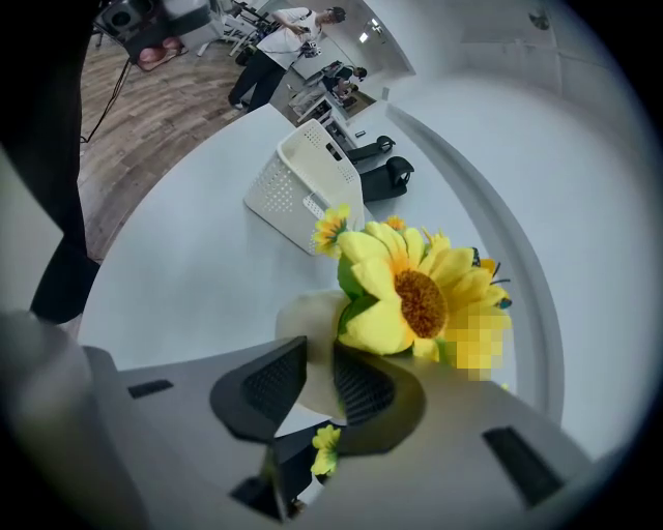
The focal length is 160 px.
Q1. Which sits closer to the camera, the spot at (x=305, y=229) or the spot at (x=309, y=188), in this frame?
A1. The spot at (x=309, y=188).

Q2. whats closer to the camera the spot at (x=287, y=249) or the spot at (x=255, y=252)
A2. The spot at (x=255, y=252).

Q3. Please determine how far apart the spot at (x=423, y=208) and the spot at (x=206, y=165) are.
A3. Roughly 111.4 centimeters.

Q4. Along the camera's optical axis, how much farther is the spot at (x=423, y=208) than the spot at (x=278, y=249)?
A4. Roughly 58.3 centimeters.

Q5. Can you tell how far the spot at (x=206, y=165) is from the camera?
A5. Roughly 22.8 centimeters.

